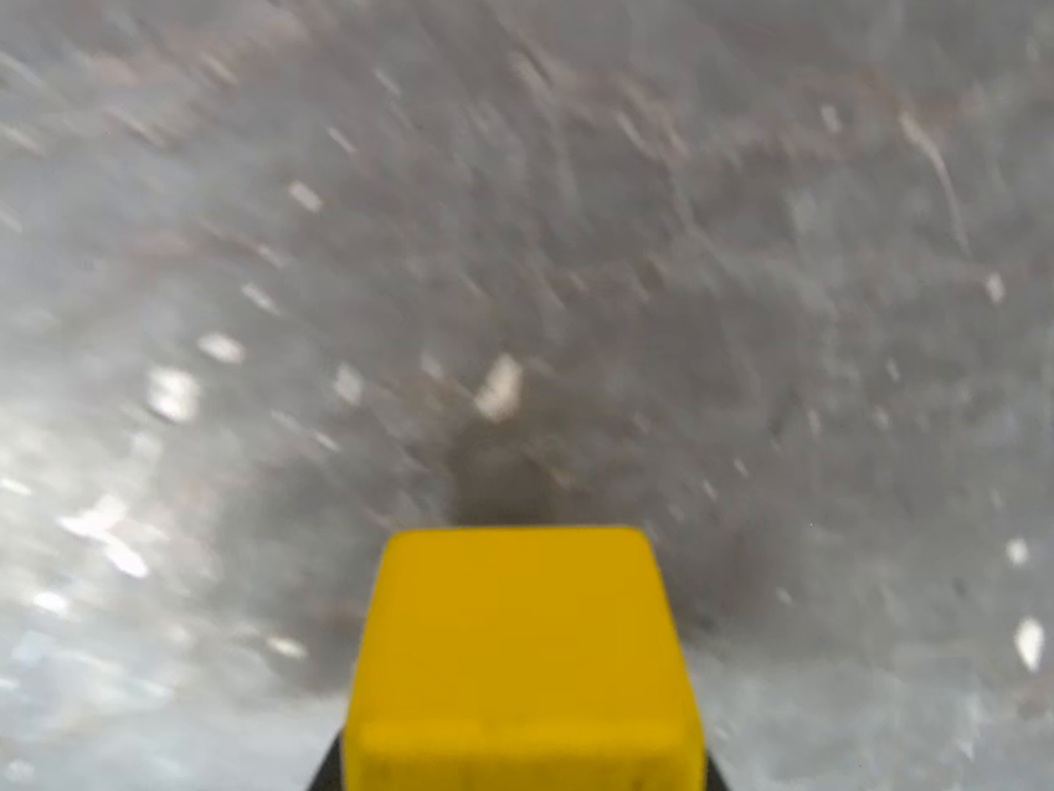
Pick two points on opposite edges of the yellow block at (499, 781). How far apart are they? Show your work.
True size ~ 2.9 cm
Opposite edges: (344, 781), (703, 781)
Size in pixels = 703 - 344 = 359 px
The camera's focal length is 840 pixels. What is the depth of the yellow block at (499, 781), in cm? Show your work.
Distance from the camera = focal length * true size / size in pixels = 840 * 2.9 / 359 = 6.8 cm
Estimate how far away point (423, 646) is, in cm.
7.5
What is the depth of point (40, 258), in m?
0.087
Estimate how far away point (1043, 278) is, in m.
0.103
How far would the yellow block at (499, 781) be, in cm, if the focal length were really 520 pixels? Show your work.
Distance from the camera = focal length * true size / size in pixels = 520 * 2.9 / 359 = 4.2 cm
